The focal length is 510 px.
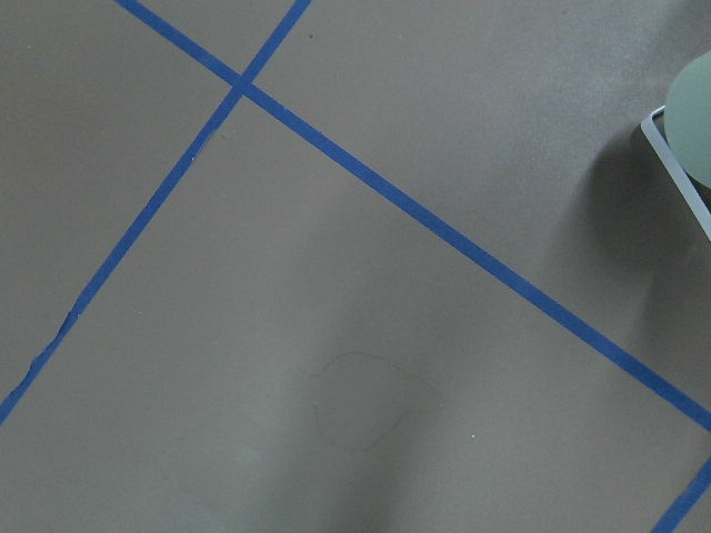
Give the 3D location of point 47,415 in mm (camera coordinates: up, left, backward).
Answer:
(-112, 227, -377)

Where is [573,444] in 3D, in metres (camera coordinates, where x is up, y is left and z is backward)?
(-0.114, -0.138, -0.325)

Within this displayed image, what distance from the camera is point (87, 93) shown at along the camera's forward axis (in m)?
0.386

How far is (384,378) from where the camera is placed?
0.344 meters

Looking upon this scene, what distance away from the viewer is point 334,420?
1.139 feet

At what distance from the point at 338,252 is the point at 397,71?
131 mm

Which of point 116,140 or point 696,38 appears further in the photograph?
point 116,140

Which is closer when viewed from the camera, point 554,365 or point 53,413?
point 554,365

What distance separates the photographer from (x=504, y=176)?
339mm

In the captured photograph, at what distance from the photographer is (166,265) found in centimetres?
37.0

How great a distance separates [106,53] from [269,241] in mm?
193

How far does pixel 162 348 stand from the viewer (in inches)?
14.44

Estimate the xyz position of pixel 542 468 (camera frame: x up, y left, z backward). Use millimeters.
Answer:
(-130, -119, -327)

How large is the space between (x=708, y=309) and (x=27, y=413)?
0.474 metres

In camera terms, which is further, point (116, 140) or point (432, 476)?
point (116, 140)

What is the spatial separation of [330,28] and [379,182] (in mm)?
116

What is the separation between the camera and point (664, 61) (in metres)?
0.328

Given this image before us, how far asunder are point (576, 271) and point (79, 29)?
1.319ft

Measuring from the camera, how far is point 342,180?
35.5 cm

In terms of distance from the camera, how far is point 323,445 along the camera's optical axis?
34.7 cm

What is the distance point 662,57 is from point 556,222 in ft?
0.413
